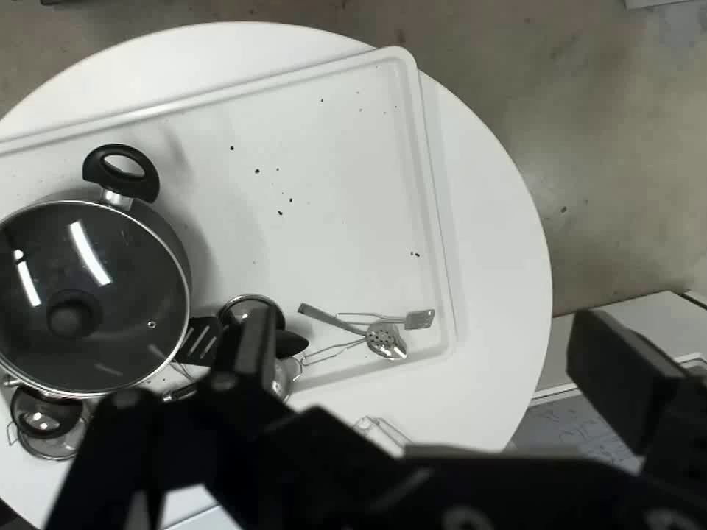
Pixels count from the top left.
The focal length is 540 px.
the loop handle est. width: 54mm.
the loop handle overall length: 82mm.
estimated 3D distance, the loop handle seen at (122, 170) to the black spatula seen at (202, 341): 251mm.
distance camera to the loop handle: 621mm.
